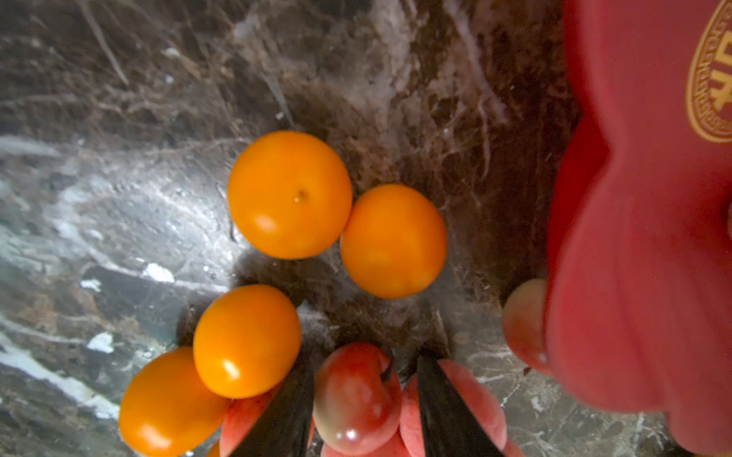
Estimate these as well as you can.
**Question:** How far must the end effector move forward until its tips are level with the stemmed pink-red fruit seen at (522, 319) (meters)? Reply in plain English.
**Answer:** Along the gripper's pointing direction, the stemmed pink-red fruit seen at (522, 319) lies ahead of the fingertips by 0.013 meters.

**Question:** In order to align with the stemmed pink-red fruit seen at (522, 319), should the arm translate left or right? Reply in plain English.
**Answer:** To center on the stemmed pink-red fruit seen at (522, 319), the arm must translate right.

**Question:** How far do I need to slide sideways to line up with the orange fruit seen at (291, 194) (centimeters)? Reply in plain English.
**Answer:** The left/right gap between the gripper fingers and the orange fruit seen at (291, 194) measures 1.8 centimeters to the left.

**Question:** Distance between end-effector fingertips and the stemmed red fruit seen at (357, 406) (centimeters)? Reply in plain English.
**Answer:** Measured at the fingertips, my distance to the stemmed red fruit seen at (357, 406) is 1.2 centimeters.

